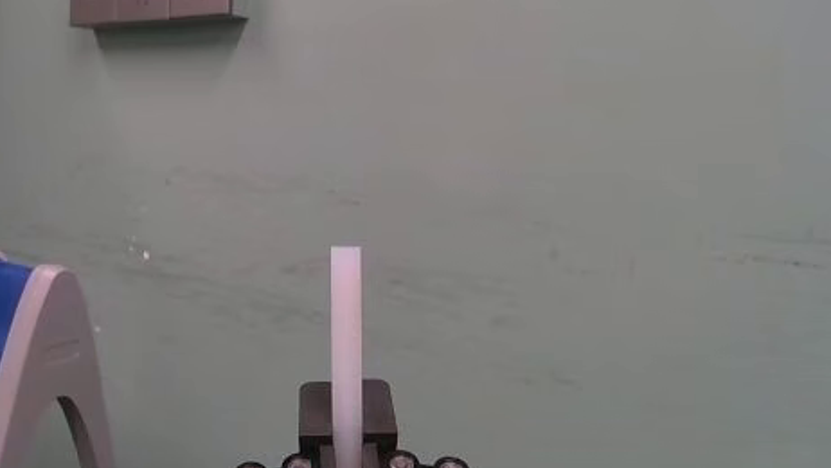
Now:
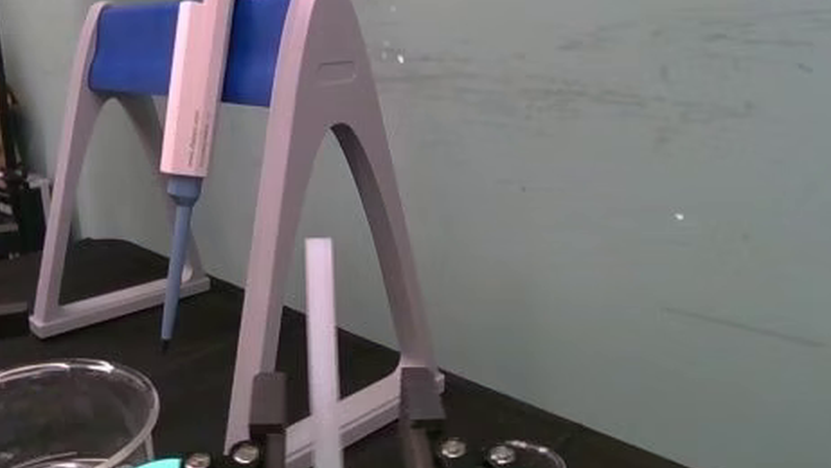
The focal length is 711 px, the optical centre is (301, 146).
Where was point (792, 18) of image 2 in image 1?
[447, 277]
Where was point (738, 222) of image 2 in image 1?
[409, 436]
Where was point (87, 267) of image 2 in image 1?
out of view
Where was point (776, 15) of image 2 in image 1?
[436, 272]
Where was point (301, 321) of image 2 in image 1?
out of view
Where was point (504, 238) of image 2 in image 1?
[226, 434]
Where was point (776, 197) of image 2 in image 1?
[435, 417]
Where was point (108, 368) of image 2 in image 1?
out of view
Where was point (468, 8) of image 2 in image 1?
[208, 221]
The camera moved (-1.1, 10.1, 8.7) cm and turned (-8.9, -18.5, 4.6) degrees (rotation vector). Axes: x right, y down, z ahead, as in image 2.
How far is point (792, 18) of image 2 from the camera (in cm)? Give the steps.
Match in image 1: (447, 277)
Lens distortion: small
With the camera's turn undone = (447, 277) rotated by (8.9, 18.5, -4.6) degrees = (716, 151)
Shift in y = 151 − 18 = 133 px
Pixels from centre = 151 − 146 = 5 px
Depth = (focal length × move down − pixels from centre × move ahead) / shift = (711 × 10.1 − 5 × 8.7) / 133 = (7181.1 − 43.5) / 133 = 7137.6 / 133 = 53.7 cm
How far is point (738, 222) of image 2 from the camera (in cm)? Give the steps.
Match in image 1: (409, 436)
Lens distortion: small
With the camera's turn undone = (409, 436) rotated by (8.9, 18.5, -4.6) degrees = (674, 318)
Shift in y = 318 − 222 = 96 px
Pixels from centre = 318 − 146 = 172 px
Depth = (focal length × move down − pixels from centre × move ahead) / shift = (711 × 10.1 − 172 × 8.7) / 96 = (7181.1 − 1496.4) / 96 = 5684.7 / 96 = 59.2 cm
